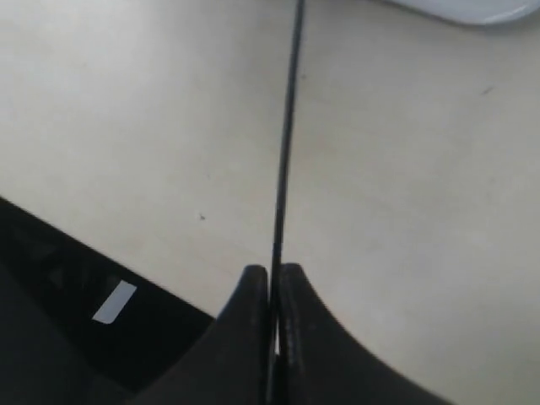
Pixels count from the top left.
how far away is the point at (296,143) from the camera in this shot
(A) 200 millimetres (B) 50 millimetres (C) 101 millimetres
(A) 200 millimetres
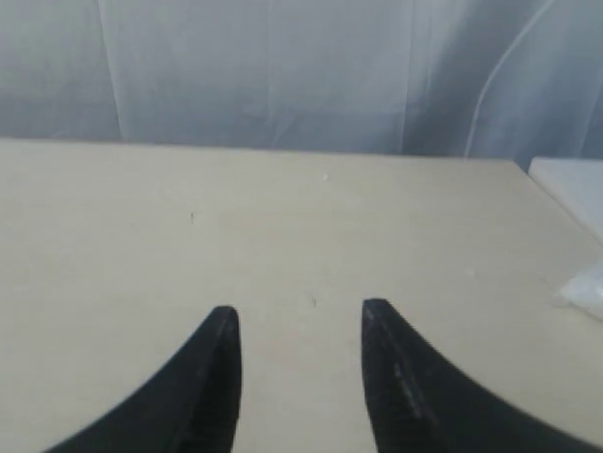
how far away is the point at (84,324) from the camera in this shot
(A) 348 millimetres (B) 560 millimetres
(A) 348 millimetres
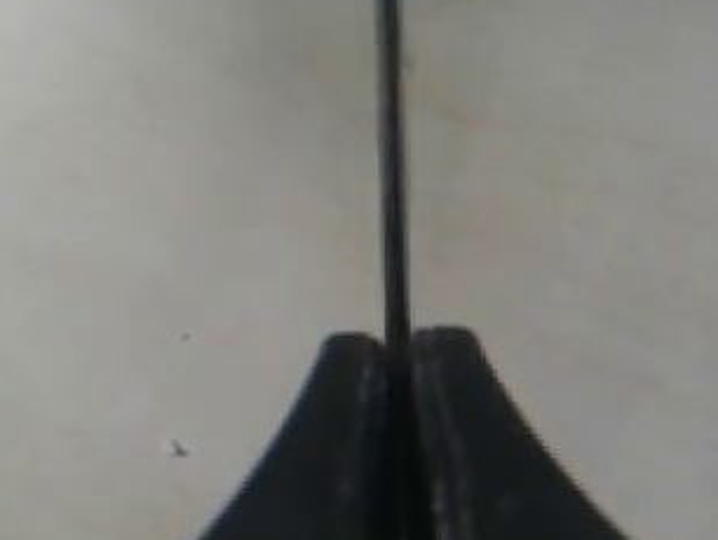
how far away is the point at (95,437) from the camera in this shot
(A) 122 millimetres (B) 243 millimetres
(B) 243 millimetres
